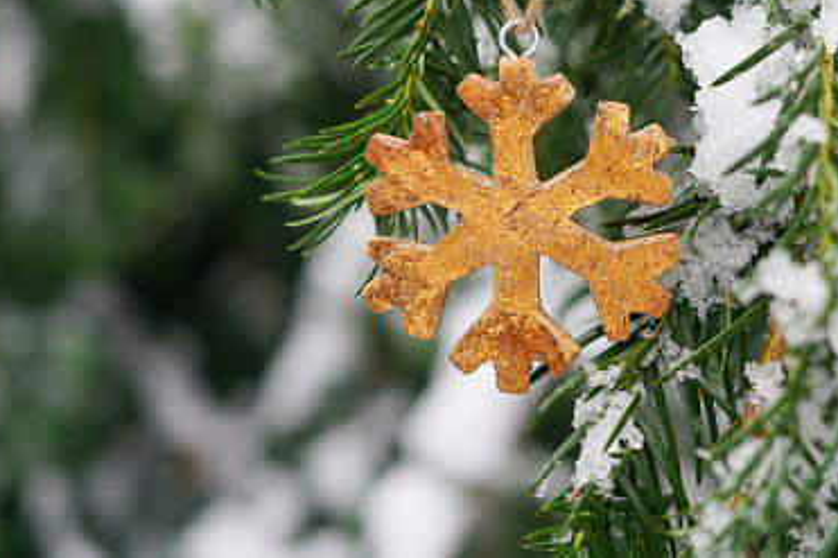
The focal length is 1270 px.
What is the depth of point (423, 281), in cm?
23.8
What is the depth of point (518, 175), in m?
0.24
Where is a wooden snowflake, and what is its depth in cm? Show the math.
Pixel: (518, 224)
Edge pixels: (367, 288), (669, 181)
Size in the image = √((669 - 367)² + (288 - 181)²) = 320 px
Actual size ≈ 5.9 cm
Depth = focal length × actual size / size in the image = 1270 × 5.9 / 320 = 23.4 cm
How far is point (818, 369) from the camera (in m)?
0.17
